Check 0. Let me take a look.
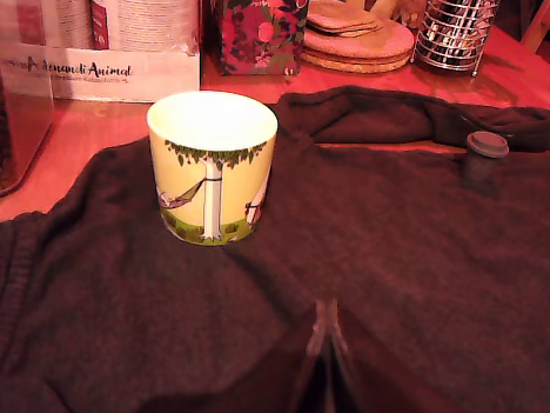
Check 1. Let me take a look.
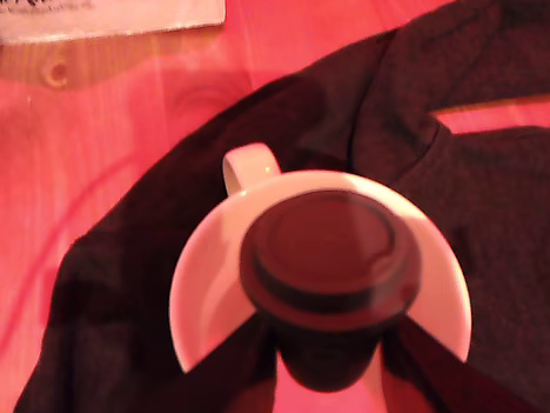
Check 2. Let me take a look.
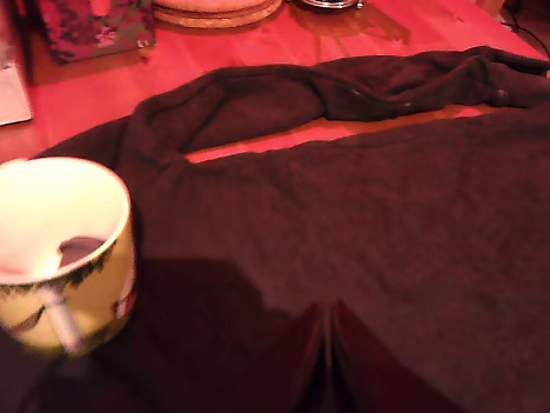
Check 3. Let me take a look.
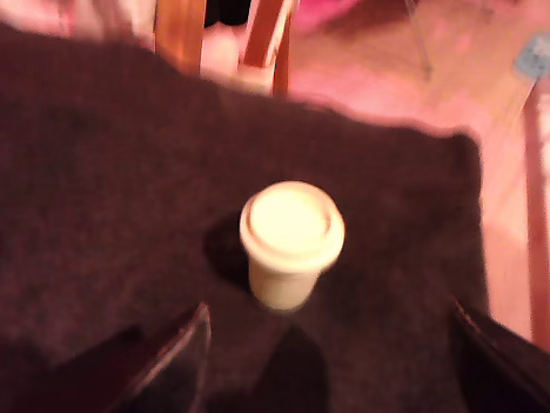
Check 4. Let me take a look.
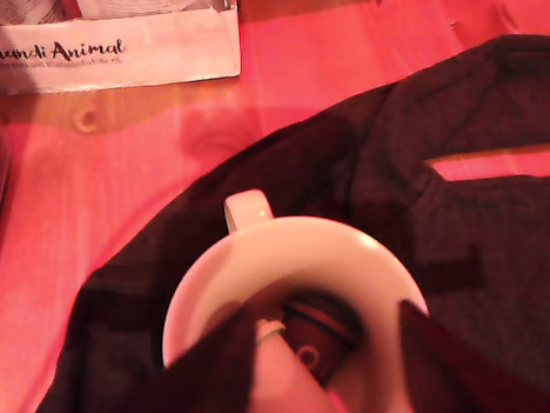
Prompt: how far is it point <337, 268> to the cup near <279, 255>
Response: 2.2cm

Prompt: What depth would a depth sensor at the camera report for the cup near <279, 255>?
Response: 19.2cm

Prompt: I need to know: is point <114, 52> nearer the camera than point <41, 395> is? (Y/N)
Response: N

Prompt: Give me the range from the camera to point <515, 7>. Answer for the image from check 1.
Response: 28.6cm

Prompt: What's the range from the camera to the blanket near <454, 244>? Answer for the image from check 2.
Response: 36.6cm

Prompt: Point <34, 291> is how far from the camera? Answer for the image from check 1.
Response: 22.7cm

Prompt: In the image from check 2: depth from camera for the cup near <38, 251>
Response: 30.7cm

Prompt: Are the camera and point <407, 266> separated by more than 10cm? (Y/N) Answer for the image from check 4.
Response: Y

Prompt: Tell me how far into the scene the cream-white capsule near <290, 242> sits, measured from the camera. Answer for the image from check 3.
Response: 17.4cm

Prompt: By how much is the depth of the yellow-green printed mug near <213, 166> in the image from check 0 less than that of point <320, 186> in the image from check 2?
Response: 7.7cm

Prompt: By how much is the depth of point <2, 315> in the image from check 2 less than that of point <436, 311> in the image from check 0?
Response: 6.4cm

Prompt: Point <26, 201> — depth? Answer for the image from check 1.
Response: 24.6cm

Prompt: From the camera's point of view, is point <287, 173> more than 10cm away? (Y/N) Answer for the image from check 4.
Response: Y

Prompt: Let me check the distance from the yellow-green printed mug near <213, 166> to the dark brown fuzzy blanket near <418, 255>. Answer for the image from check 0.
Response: 16.0cm

